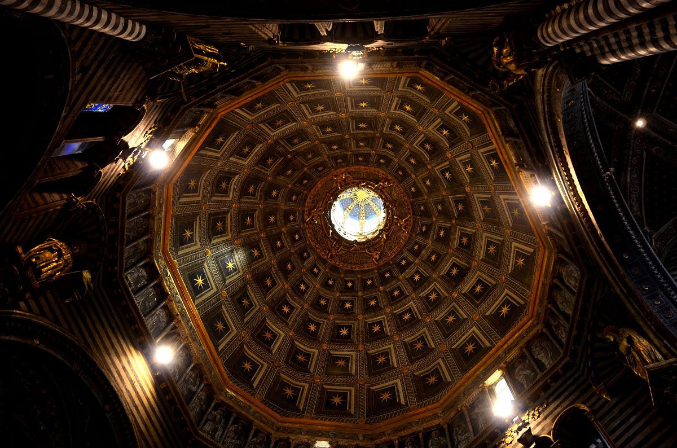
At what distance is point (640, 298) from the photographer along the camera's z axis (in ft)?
42.0

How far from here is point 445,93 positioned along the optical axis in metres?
17.6

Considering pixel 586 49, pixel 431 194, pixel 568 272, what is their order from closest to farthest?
pixel 586 49
pixel 568 272
pixel 431 194

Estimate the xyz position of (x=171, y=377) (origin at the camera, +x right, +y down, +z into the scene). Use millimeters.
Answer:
(-6891, 6331, 16609)

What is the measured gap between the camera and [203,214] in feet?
71.5

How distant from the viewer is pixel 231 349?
21641 millimetres

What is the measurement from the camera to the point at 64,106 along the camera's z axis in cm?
1034

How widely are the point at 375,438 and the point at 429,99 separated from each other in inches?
658

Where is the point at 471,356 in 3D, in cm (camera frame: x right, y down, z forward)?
(692, 692, 2092)

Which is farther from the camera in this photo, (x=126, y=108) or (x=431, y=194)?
(x=431, y=194)

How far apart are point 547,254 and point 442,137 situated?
25.6 feet

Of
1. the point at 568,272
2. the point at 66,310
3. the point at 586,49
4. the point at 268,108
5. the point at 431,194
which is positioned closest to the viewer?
the point at 586,49

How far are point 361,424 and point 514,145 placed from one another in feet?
50.1

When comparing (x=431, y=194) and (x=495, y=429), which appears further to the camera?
(x=431, y=194)

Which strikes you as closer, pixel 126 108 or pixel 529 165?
pixel 126 108

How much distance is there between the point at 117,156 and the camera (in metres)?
12.7

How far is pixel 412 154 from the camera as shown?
78.5 ft

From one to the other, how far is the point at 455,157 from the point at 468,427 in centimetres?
1317

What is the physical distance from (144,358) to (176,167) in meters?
8.20

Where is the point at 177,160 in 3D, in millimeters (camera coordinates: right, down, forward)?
(-7127, -2818, 17844)

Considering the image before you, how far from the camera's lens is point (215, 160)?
20656 millimetres

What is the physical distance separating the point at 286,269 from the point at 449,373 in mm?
11492

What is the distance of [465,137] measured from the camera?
19.8m
